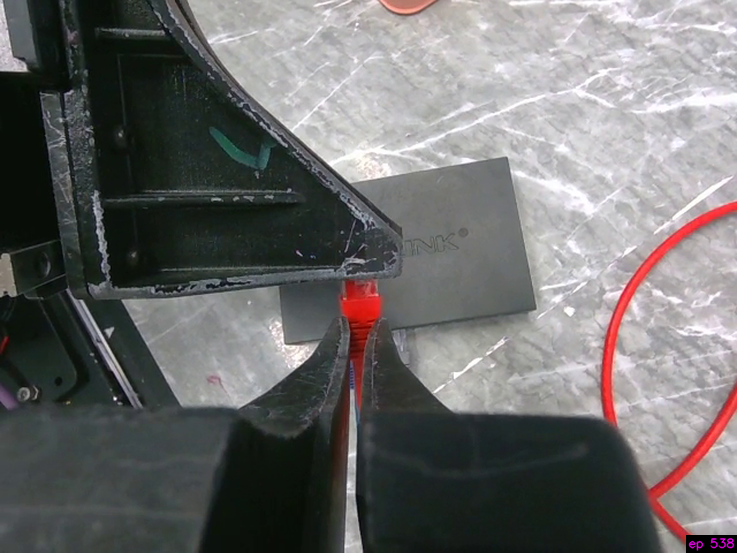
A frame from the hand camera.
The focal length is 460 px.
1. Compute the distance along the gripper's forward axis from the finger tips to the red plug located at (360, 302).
0.5 cm
